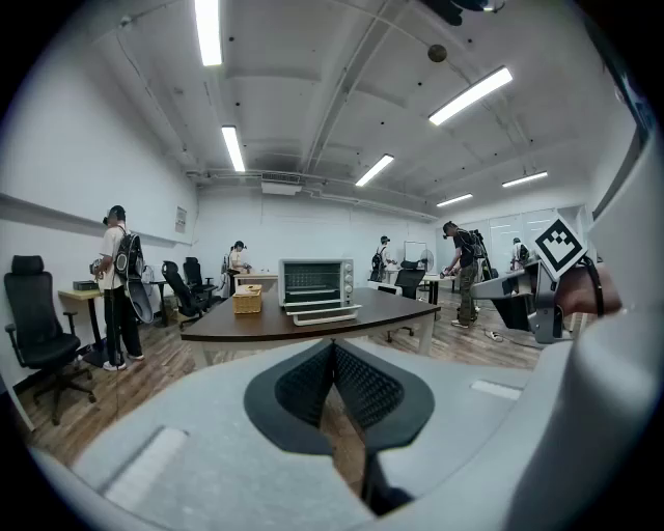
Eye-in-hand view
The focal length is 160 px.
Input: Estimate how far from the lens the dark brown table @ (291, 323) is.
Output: ~0.61 m
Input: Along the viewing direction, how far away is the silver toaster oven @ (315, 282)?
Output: ~1.09 m
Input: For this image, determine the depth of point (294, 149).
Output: ~2.94 m
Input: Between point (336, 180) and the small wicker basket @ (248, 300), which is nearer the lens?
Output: the small wicker basket @ (248, 300)
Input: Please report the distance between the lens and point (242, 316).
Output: ~0.64 m
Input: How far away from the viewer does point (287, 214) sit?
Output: ~4.07 m
